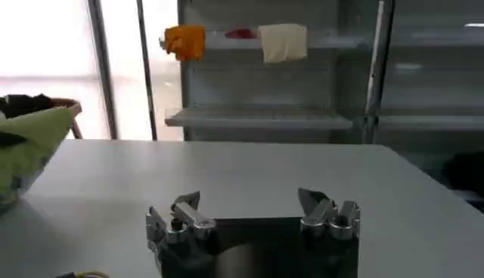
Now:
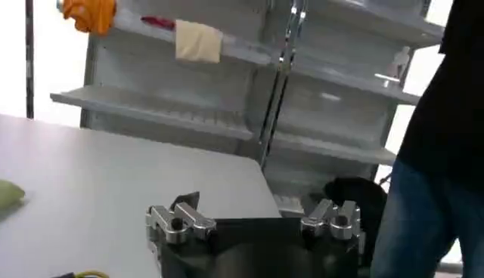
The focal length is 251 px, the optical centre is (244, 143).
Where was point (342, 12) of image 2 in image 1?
out of view
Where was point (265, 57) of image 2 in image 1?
[355, 39]
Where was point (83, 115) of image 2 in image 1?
[185, 134]
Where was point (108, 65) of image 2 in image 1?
[199, 85]
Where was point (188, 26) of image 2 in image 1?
[272, 28]
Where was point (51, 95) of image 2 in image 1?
[165, 121]
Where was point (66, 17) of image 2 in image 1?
[168, 52]
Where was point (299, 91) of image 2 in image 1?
[392, 67]
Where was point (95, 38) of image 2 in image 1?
[186, 64]
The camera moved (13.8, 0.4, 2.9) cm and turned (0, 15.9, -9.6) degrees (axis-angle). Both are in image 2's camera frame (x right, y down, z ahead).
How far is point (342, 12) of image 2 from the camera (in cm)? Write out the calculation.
In image 1: out of view, so can't triangulate
Depth: about 115.9 cm
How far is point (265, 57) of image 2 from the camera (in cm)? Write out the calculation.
In image 1: (355, 39)
Lens distortion: small
Without the rotation = (355, 39) rotated by (0, -15.9, 9.6) degrees = (293, 61)
Disparity in x = 293 - 265 = 28 px
Pixels from centre = 293 - 244 = 49 px
Depth = (focal length * move right - pixels from centre * move ahead) / disparity = (251 * 13.8 - 49 * 2.9) / 28 = (3463.8 - 142.1) / 28 = 3321.7 / 28 = 118.6 cm
